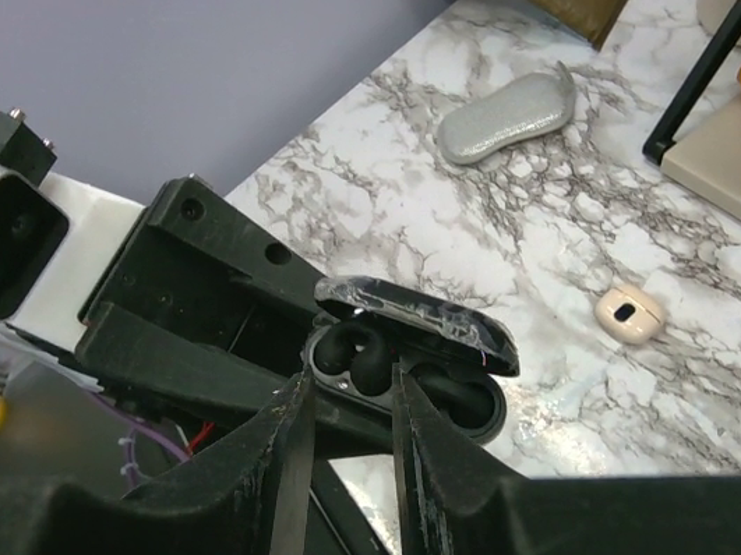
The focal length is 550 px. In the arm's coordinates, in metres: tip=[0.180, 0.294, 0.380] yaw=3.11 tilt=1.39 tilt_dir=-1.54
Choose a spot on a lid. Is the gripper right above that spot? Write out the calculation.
Lid: pixel (475, 338)
Going straight down, the gripper lands at: (519, 535)
Error right in the picture ~ 0.031 m (as if seen from straight overhead; perspective puts the point's pixel left of the landing spot)
Error up in the picture ~ 0.018 m
Picture right, in the arm's axes = (cos(yaw), sin(yaw)) = (cos(3.11), sin(3.11)) = (-1.000, 0.032)
Picture up, in the arm's axes = (-sin(yaw), cos(yaw)) = (-0.032, -1.000)
Move = error right * picture right + error up * picture up = 0.031 * (-1.000, 0.032) + 0.018 * (-0.032, -1.000) = (-0.032, -0.017) m
Target = tip + move = (0.180, 0.294) + (-0.032, -0.017) = (0.148, 0.277) m
Distance to move = sqrt((-0.032)**2 + (-0.017)**2) = 0.036 m
Lined up (within 0.02 m)? 0.036 >= 0.02, so no
